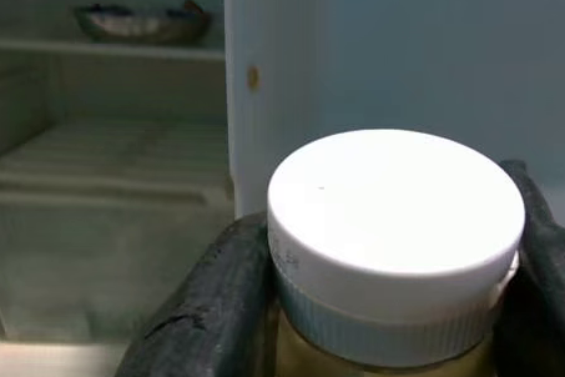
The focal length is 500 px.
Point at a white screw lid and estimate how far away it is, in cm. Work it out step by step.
Position in the image: (395, 225)
Opposite edges: (271, 248), (515, 248)
Apparent size = 515 − 271 = 244 px
True size ≈ 3.3 cm
Distance = focal length × true size / apparent size = 500 × 3.3 / 244 = 6.8 cm
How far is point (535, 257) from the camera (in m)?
0.07
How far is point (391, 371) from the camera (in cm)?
7.0
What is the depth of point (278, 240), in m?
0.07
